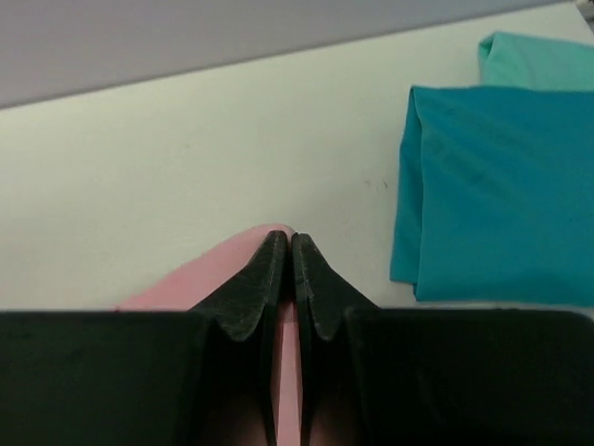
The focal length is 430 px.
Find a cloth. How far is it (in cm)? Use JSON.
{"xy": [519, 207], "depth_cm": 31.9}
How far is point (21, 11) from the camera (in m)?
0.37
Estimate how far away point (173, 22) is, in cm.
40.8
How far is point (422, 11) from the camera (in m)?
0.45
